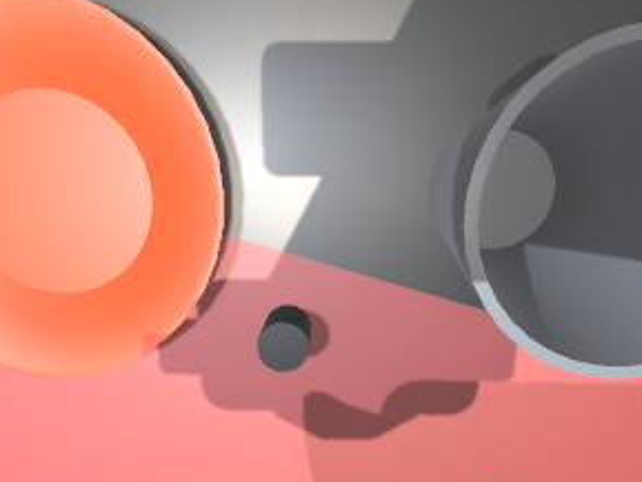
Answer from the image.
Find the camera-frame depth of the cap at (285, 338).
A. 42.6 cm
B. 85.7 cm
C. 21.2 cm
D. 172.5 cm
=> C. 21.2 cm
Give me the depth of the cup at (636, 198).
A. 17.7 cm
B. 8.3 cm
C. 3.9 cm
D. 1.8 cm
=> A. 17.7 cm
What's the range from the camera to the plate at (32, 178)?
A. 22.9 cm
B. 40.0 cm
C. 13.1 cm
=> A. 22.9 cm
